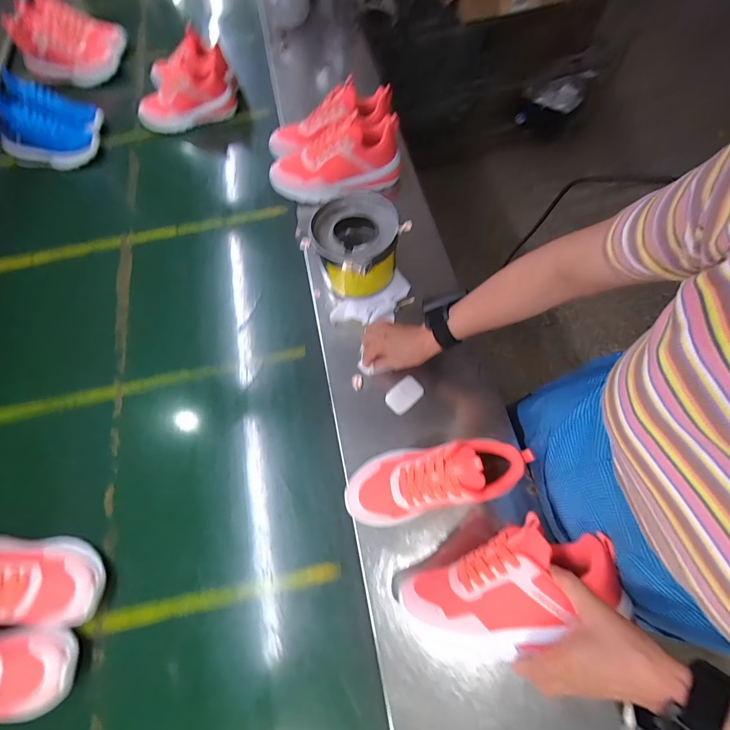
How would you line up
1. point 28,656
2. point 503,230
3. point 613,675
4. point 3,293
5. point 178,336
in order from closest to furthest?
point 613,675 → point 28,656 → point 178,336 → point 3,293 → point 503,230

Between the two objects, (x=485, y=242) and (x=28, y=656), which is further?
(x=485, y=242)

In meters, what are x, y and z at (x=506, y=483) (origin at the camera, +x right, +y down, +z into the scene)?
(0.171, 0.143, 0.405)

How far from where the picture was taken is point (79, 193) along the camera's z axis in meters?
0.829

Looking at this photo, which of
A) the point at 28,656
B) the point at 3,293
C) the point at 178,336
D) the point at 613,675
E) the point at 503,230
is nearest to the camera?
the point at 613,675

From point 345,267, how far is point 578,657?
0.511 meters

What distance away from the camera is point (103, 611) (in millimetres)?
468

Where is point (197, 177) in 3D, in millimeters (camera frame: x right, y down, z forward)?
(-421, -471, 841)

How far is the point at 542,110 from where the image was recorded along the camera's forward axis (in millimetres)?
1531

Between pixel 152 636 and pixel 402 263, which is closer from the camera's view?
pixel 152 636

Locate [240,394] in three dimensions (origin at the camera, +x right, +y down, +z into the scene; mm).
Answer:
(-217, 52, 587)

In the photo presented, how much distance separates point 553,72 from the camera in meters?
1.404

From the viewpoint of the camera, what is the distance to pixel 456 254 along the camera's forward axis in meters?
1.654

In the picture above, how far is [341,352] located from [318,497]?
239mm

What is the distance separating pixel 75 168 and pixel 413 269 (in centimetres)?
85.7

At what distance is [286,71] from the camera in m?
1.043

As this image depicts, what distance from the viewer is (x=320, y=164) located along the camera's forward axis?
2.138ft

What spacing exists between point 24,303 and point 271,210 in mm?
670

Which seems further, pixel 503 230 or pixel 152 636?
pixel 503 230

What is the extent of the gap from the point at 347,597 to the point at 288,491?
16.9cm

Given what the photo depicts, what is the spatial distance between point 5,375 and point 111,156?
23.73 inches

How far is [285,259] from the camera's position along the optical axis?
713 mm

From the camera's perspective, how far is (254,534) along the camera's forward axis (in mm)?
508
